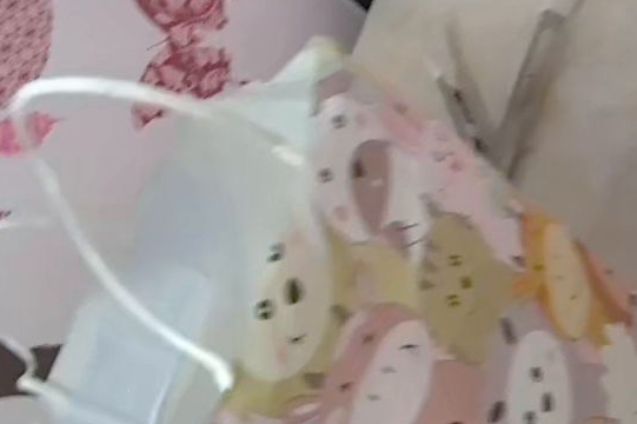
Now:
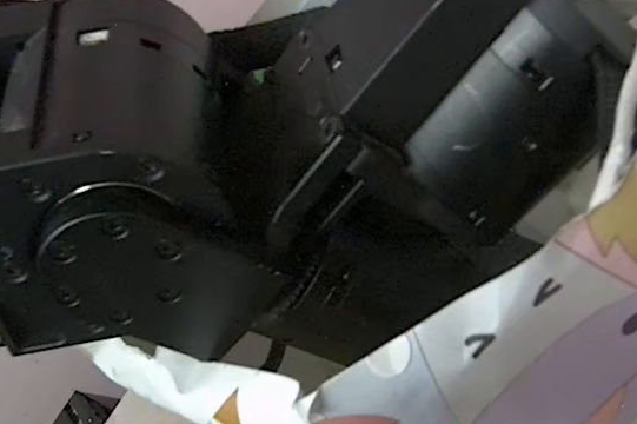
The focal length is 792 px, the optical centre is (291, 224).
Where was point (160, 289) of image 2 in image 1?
moved
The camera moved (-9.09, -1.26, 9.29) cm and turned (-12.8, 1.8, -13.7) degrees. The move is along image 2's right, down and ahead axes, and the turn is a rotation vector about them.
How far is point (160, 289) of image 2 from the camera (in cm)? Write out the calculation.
In image 1: it moved, so can't triangulate
Depth ≈ 18.8 cm
